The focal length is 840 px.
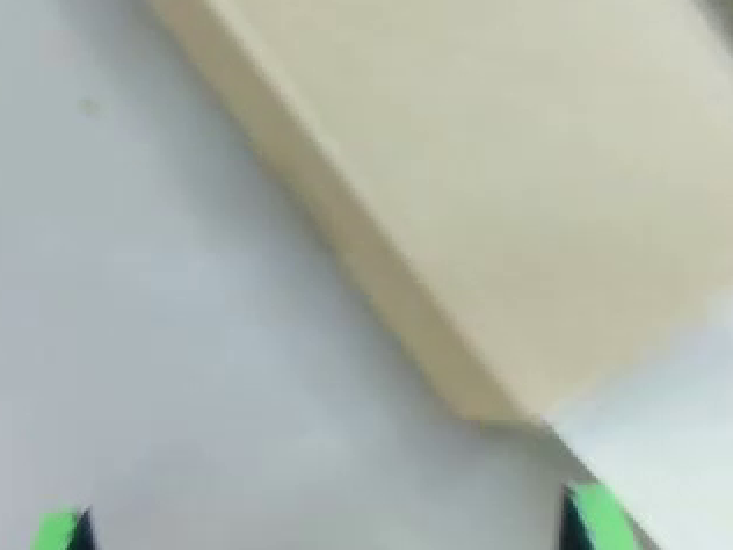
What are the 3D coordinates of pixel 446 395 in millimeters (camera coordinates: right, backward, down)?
(36, -369, 53)

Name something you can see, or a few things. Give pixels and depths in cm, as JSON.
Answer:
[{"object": "box", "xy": [497, 42], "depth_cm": 26.1}]

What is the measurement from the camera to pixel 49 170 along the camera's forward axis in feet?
1.215

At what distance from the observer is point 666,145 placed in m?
0.253

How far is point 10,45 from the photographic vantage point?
0.375 metres

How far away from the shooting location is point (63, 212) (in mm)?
369

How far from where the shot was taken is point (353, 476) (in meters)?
0.376

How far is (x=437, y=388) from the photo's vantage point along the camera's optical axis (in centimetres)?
37.9

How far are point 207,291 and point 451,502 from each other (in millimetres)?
149

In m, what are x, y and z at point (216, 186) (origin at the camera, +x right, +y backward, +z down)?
(-0.068, -0.382, -0.041)

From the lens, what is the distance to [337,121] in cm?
28.0

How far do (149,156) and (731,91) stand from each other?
254 mm

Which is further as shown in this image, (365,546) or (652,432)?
(365,546)

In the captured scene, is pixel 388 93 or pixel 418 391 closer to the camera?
pixel 388 93

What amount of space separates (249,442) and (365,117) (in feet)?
0.543

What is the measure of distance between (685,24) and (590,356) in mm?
111

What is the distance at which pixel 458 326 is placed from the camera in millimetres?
284
